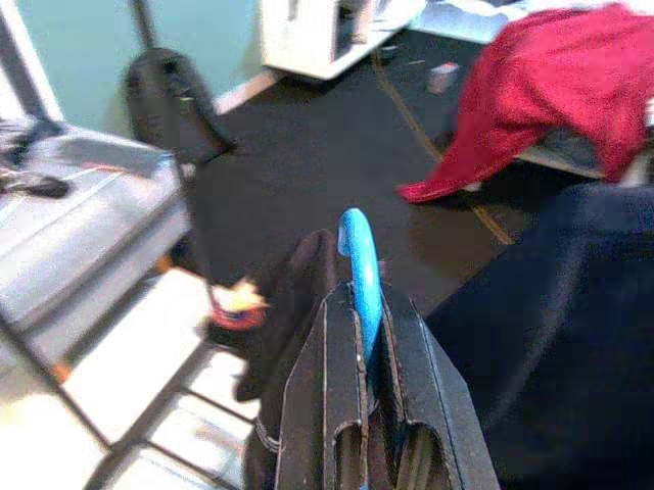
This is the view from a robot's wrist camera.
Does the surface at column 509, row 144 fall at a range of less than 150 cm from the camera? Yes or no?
Yes
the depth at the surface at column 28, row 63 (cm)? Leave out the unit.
102.1
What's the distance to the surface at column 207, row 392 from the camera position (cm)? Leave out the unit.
89.6
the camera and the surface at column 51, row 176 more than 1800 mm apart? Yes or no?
No
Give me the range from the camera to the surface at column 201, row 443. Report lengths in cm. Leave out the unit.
85.3
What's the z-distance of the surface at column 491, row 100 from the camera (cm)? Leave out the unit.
115.5
